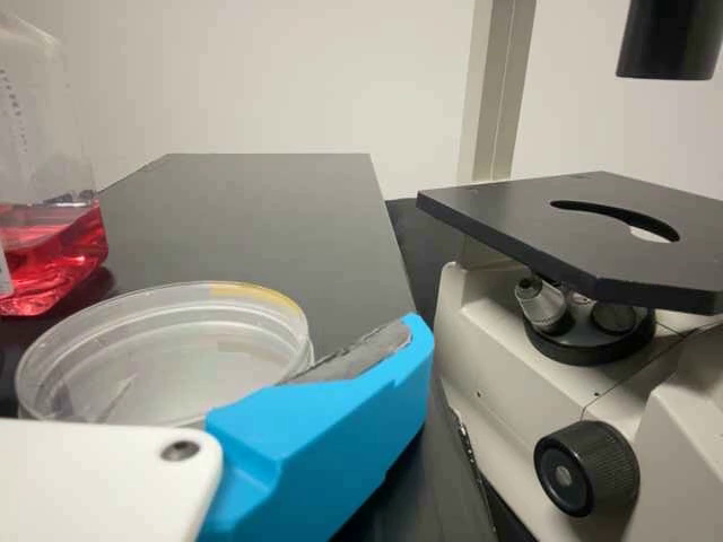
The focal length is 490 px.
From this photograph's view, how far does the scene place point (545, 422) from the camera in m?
0.300

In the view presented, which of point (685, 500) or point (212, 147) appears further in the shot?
point (212, 147)

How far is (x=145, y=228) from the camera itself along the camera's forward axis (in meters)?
0.337

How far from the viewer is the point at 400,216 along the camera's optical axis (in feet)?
3.044

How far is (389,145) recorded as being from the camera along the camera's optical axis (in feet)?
3.342

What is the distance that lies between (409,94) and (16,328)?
0.887 m

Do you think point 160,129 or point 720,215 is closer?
point 720,215

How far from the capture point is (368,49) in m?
0.943

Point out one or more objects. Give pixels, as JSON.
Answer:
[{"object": "dish", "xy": [164, 351]}]

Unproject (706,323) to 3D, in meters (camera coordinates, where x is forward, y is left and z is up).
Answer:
(0.292, -0.205, -0.030)

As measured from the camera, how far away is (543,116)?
97.6 centimetres

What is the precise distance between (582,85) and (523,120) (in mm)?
120

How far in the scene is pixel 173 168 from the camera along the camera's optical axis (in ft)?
1.692

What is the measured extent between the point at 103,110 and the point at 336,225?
0.847 m

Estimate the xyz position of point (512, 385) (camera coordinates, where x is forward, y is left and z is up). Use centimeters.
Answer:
(32.4, -10.2, -7.5)

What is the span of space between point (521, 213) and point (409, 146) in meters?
0.762

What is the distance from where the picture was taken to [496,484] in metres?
0.338

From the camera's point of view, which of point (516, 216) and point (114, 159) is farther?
point (114, 159)
